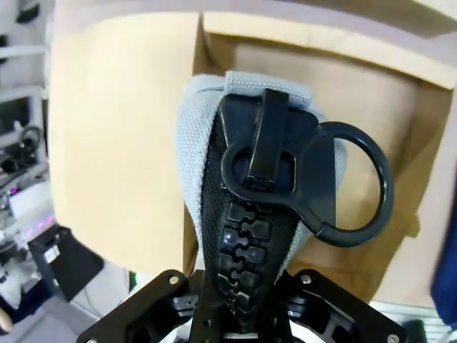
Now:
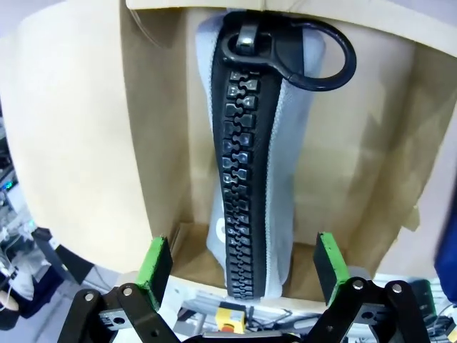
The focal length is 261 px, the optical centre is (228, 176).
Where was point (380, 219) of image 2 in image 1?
[384, 236]
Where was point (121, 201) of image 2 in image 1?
[161, 195]
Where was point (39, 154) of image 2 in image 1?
[83, 146]
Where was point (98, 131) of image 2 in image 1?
[155, 128]
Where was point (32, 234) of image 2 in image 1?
[28, 243]
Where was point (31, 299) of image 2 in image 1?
[16, 307]
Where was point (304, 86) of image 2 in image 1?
moved
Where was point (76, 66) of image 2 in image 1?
[147, 69]
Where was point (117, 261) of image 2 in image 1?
[138, 258]
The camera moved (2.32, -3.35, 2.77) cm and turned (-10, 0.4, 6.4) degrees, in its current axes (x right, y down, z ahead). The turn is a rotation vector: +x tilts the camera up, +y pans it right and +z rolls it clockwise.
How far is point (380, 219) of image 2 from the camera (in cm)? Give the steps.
Same point in image 1: (384, 236)
Lens distortion: too large to triangulate
Depth by eye: about 19.0 cm
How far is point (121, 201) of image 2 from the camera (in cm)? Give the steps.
Same point in image 1: (161, 195)
Lens distortion: too large to triangulate
Depth by eye: about 18.6 cm
